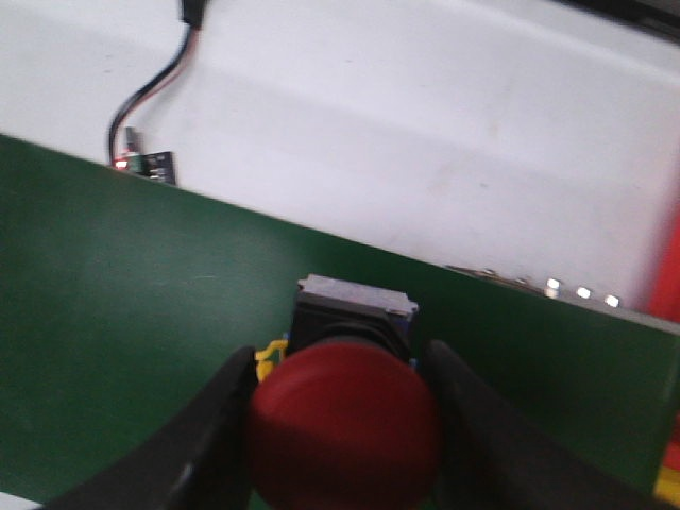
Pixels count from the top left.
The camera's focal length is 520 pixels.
Operator: How much distance separates the camera from pixel 396,360 in centimeters?
Robot: approx. 9.0cm
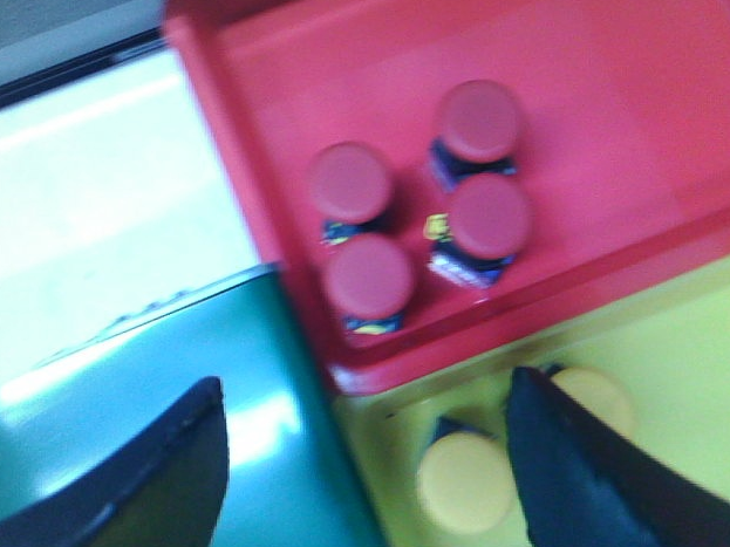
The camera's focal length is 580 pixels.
Operator: How much distance separates the camera from pixel 702,267 in centimeters?
Robot: approx. 28.5cm
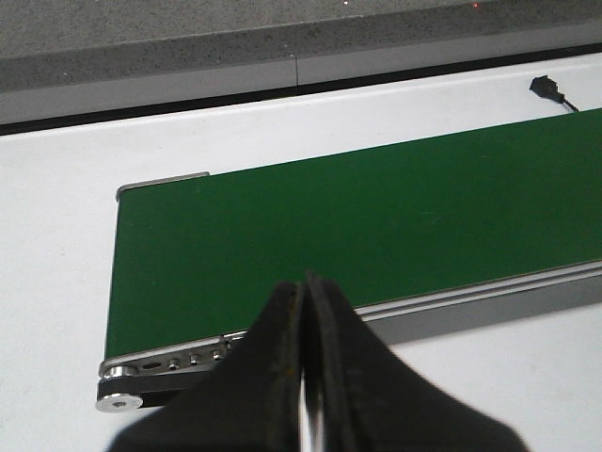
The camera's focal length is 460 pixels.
Operator: How much distance separates the camera from pixel 511,126 in centimeters?
Robot: approx. 41.9cm
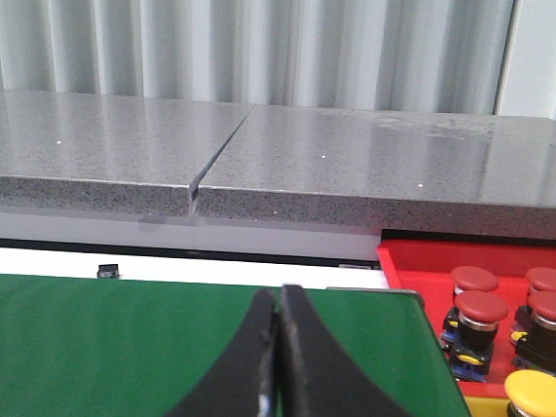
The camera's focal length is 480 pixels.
Operator: How much distance separates the camera from pixel 440,200 in centimeters?
Robot: approx. 53.1cm
